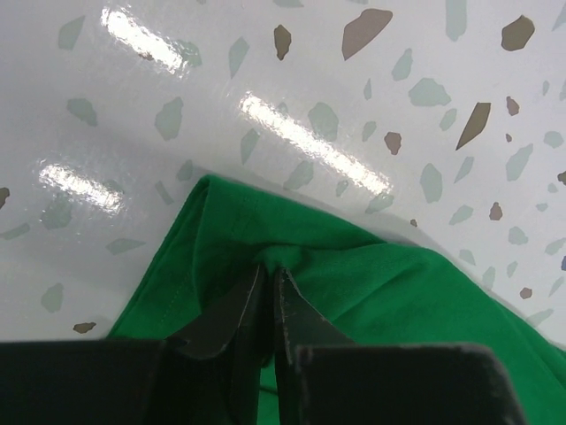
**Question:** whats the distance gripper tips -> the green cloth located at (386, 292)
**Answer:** About 2.6 in.

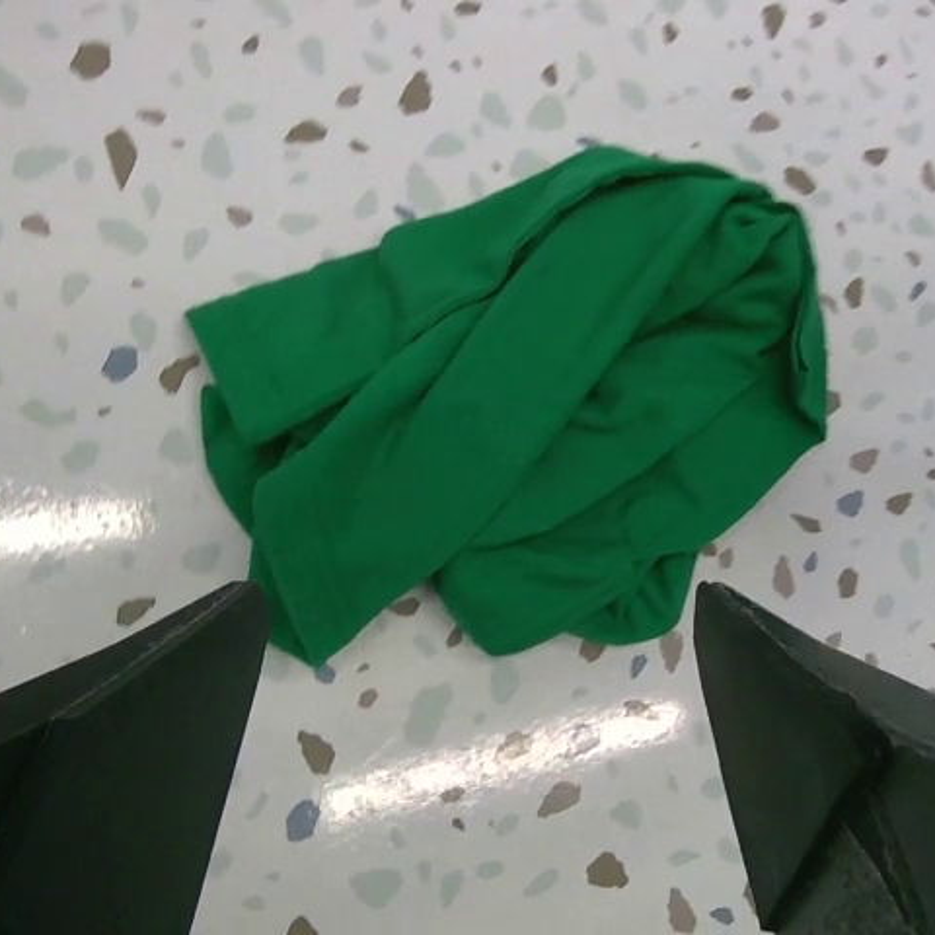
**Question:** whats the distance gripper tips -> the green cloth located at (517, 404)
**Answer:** About 6.0 in.

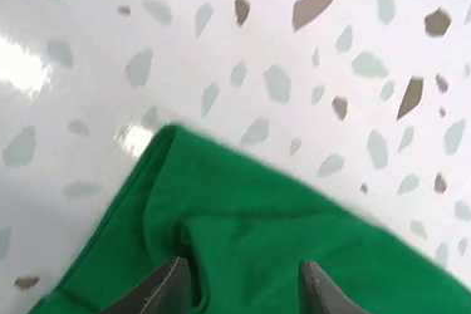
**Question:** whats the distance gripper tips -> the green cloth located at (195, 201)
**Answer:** About 2.9 in.

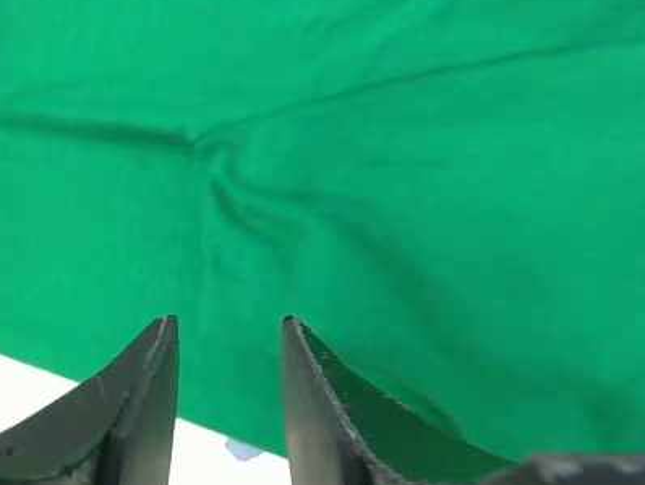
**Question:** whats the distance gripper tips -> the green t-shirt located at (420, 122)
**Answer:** About 4.4 in.

